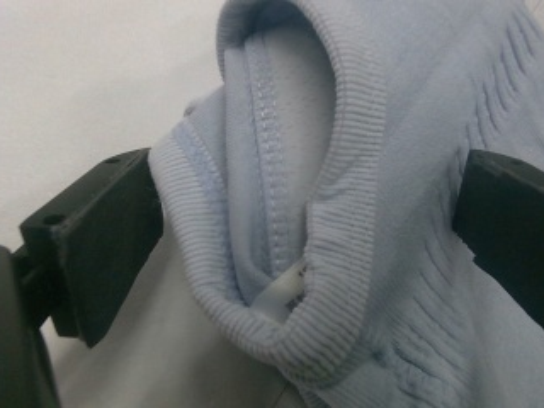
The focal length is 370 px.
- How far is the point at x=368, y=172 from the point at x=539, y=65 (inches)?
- I get 2.9 in.
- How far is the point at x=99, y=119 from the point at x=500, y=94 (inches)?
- I get 4.7 in.
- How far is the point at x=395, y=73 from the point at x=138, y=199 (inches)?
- I get 2.5 in.
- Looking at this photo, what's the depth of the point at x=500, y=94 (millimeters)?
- Estimated at 95 mm.
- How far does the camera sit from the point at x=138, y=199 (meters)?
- 0.089 m from the camera.
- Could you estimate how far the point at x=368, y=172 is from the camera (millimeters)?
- Close to 70 mm.
